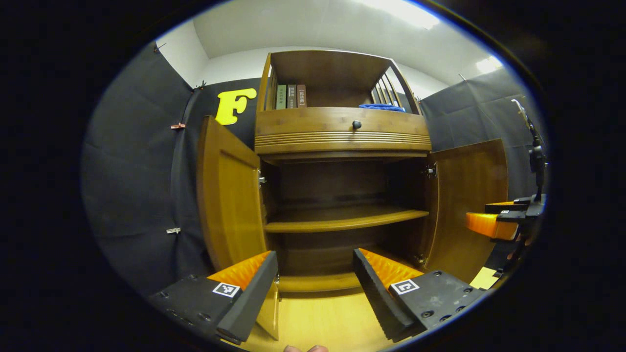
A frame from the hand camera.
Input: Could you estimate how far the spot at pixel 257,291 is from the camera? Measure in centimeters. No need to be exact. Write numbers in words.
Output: Seven centimetres.
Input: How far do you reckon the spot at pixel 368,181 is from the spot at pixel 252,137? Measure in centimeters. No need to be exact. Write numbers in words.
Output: Forty-one centimetres.
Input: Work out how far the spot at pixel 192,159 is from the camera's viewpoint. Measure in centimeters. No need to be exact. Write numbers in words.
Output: Forty-two centimetres.
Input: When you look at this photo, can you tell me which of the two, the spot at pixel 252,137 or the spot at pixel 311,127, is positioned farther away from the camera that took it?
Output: The spot at pixel 252,137.
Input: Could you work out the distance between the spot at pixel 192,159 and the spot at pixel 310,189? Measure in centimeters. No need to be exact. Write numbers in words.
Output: Forty-three centimetres.
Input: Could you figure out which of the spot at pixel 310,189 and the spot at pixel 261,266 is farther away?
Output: The spot at pixel 310,189.
